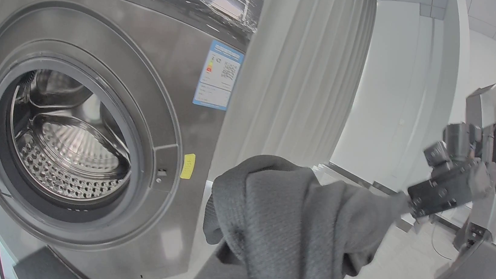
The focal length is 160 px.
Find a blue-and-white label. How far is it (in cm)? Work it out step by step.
Location: (223, 62)
Edge pixels: (208, 107), (229, 47)
Size in pixels = √((229 - 208)² + (107 - 47)²) = 64 px
Physical size ≈ 11.0 cm
Distance from the camera = focal length · physical size / size in pixels = 160 · 11.0 / 64 = 27.5 cm
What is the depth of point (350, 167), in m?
2.108
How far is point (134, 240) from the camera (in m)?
0.238
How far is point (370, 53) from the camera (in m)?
1.983
